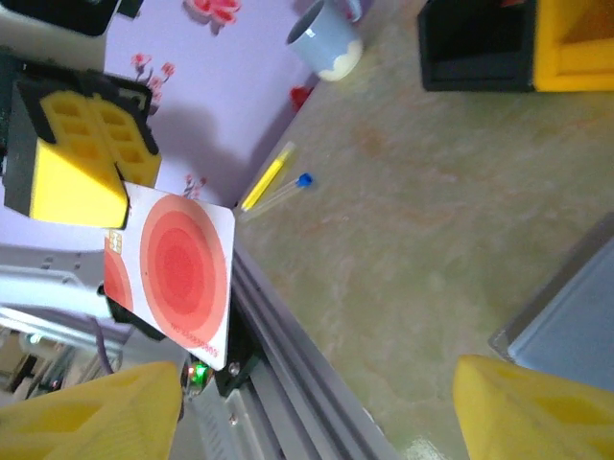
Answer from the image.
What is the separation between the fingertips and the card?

Approx. 7.1 centimetres.

